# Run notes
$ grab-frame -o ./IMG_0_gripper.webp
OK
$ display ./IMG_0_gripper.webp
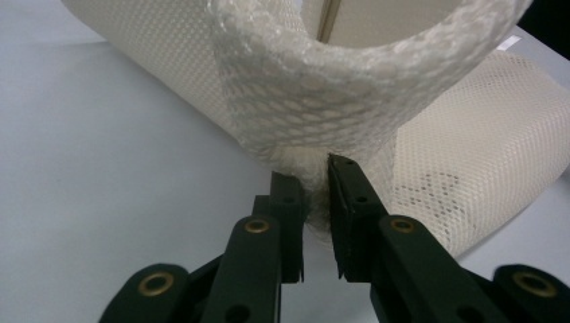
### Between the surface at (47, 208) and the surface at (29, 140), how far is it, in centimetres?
4.7

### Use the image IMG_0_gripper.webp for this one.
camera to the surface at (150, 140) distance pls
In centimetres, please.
18.6

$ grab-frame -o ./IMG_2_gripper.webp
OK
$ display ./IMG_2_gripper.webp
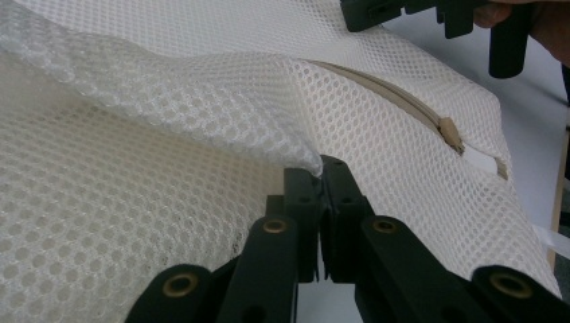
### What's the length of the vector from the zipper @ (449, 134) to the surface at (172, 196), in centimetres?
17.1

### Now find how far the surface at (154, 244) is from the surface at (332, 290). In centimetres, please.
7.9

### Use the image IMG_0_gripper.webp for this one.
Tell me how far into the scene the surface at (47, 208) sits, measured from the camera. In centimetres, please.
14.9

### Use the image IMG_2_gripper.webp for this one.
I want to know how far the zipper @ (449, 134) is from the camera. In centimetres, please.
18.7

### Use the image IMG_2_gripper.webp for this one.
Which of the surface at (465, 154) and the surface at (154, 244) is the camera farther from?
surface at (465, 154)

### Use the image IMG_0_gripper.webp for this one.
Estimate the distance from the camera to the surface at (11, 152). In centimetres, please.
16.0

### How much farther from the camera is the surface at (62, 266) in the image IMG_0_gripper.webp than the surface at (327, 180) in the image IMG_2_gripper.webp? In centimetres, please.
4.6

